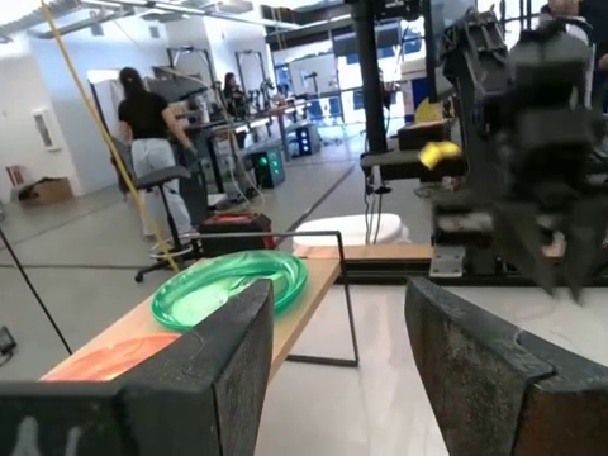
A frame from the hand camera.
point [231, 200] camera distance (m) ... 3.98
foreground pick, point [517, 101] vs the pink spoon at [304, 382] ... Can't see any pink spoon
nearer to lens (point [137, 274] / point [242, 20]) ... point [137, 274]
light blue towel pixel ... Not found
table in view ... Yes
